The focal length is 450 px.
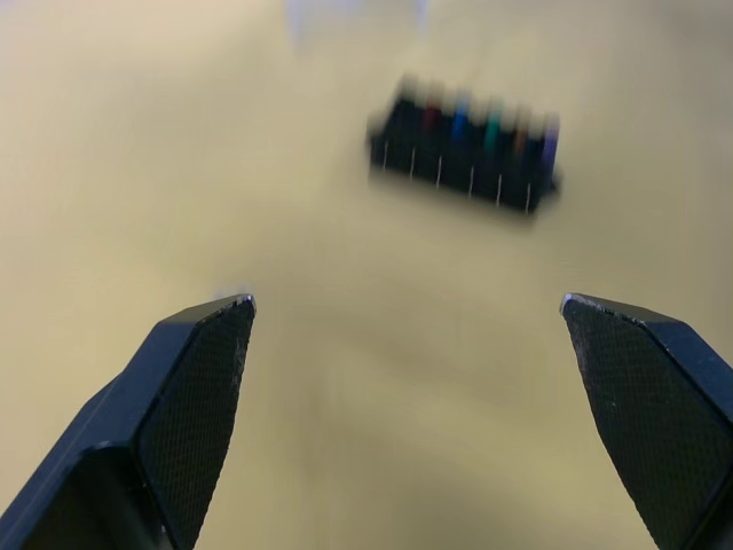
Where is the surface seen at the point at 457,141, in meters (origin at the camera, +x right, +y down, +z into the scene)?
(0.046, -0.068, 0.233)

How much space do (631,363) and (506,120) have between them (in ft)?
0.62

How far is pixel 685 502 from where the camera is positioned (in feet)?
0.21

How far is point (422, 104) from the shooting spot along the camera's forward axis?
0.25m

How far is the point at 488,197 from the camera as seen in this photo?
0.777 ft

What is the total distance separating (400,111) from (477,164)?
53 millimetres

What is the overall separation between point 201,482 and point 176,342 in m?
0.02

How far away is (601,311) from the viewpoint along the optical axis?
8.8 centimetres

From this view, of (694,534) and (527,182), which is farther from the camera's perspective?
(527,182)

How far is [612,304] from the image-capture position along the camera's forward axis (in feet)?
0.30

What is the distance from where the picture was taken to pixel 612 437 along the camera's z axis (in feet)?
0.27

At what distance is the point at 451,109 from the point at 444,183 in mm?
41

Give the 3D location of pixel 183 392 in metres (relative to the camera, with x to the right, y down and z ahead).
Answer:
(-0.027, 0.018, 0.066)

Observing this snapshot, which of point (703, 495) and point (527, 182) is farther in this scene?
point (527, 182)

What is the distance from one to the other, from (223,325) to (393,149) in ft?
0.58

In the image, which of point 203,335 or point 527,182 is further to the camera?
point 527,182

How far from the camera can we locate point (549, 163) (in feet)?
0.74

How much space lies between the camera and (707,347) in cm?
6.9

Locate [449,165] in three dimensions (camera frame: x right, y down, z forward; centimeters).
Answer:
(4.2, -5.6, 23.3)

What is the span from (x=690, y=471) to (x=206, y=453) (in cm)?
7.3

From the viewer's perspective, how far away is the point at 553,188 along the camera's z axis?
0.838 ft
